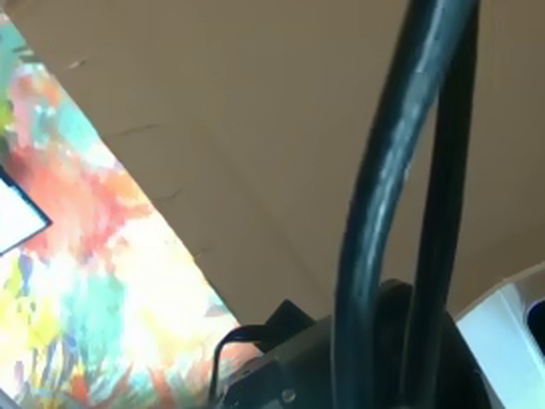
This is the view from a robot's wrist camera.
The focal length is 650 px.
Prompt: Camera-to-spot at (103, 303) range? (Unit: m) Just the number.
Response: 2.71

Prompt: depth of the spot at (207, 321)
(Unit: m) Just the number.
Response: 2.71

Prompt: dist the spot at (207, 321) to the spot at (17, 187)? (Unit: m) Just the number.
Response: 0.90

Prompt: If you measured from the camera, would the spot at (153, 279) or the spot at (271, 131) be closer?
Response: spot at (271, 131)

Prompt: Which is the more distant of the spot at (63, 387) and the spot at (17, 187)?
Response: spot at (63, 387)

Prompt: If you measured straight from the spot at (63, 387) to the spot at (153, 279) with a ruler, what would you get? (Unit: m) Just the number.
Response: 0.65

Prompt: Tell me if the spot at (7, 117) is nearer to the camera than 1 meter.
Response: nope

